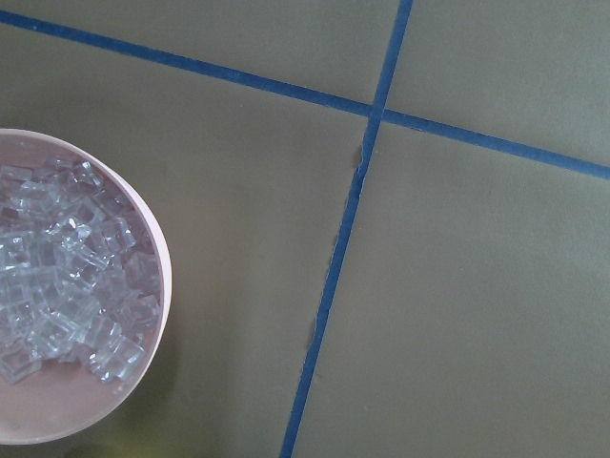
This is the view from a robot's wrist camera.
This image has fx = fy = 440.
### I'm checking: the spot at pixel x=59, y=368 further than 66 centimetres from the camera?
no

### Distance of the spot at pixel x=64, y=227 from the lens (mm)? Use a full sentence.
The z-distance from the camera to the spot at pixel x=64, y=227 is 313 millimetres.

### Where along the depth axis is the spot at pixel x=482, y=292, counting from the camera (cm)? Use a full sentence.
The spot at pixel x=482, y=292 has a depth from the camera of 37.4 centimetres.

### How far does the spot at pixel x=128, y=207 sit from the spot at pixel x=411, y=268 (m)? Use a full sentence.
In the real scene, the spot at pixel x=411, y=268 and the spot at pixel x=128, y=207 are separated by 0.229 metres, point to point.

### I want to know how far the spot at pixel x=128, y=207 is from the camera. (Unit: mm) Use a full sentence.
The spot at pixel x=128, y=207 is at a depth of 313 millimetres.

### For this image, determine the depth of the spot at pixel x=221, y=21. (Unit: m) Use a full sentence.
The camera is separated from the spot at pixel x=221, y=21 by 0.360 metres.

